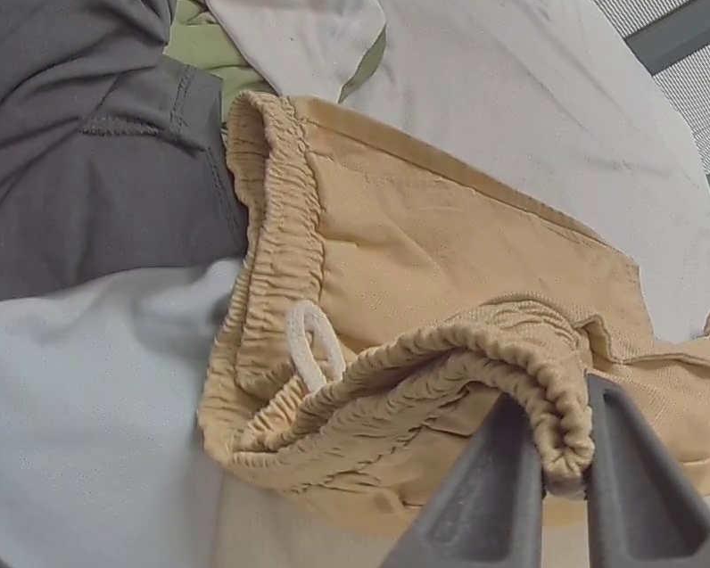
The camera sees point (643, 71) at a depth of 105.5 centimeters.
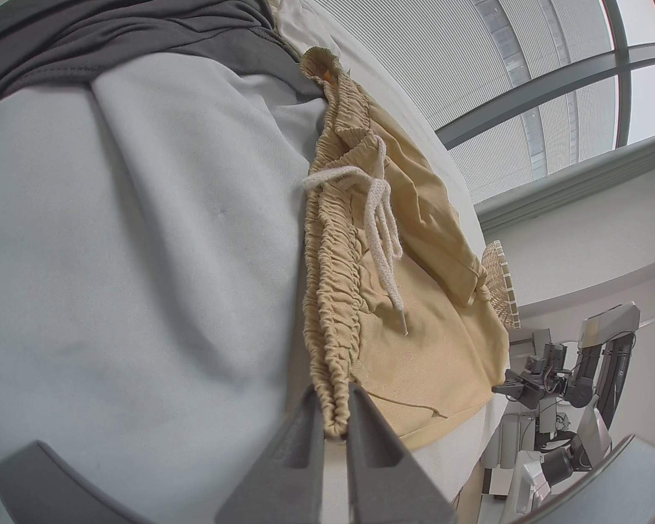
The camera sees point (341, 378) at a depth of 7.5 centimeters.
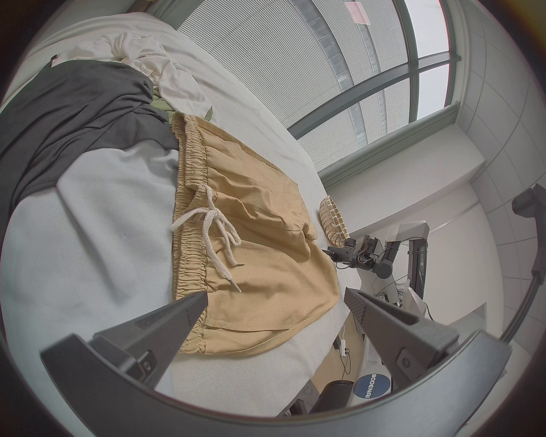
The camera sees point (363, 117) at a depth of 124.2 centimeters.
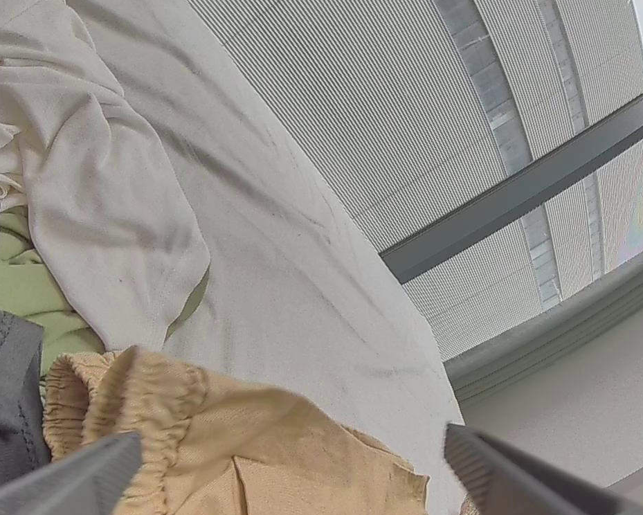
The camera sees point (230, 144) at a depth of 48.6 centimeters.
